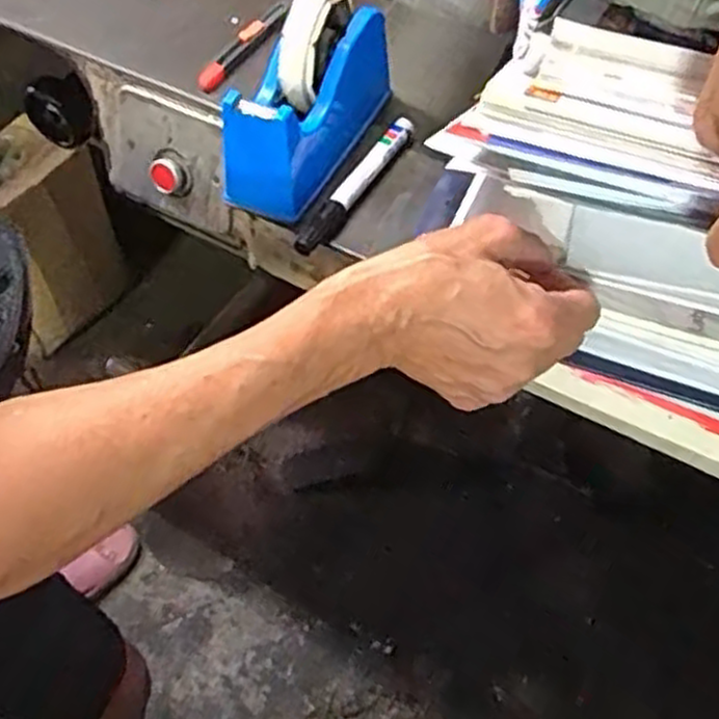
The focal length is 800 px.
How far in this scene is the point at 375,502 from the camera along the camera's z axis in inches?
55.57

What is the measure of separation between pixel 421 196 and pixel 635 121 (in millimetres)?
211

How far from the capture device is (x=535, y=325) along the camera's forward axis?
383 mm

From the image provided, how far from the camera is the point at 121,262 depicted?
169.1cm

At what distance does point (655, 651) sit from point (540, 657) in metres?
0.177

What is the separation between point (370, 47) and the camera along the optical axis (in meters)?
0.610

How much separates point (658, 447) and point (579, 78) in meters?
0.252

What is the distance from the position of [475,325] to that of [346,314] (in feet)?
0.205

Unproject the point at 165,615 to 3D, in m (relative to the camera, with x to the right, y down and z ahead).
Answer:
(-0.314, 0.414, 1.299)

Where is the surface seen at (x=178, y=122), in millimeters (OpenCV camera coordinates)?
(-150, -196, 660)

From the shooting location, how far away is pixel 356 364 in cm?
40.2

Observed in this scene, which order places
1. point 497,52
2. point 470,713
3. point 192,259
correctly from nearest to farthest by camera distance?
point 497,52
point 470,713
point 192,259

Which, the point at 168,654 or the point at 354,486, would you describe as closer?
the point at 168,654

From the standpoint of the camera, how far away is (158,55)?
0.668 m

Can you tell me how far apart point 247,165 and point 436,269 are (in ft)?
0.656

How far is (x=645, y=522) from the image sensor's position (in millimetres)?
1356

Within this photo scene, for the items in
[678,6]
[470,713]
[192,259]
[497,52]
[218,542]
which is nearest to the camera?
[678,6]

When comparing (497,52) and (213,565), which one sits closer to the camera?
(497,52)

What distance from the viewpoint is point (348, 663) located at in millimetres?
1257

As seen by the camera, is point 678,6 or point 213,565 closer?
point 678,6

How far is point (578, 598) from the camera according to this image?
51.73 inches

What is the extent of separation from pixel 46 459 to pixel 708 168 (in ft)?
1.107

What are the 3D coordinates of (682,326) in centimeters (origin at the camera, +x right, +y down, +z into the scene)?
(17.7, -1.8, 44.0)
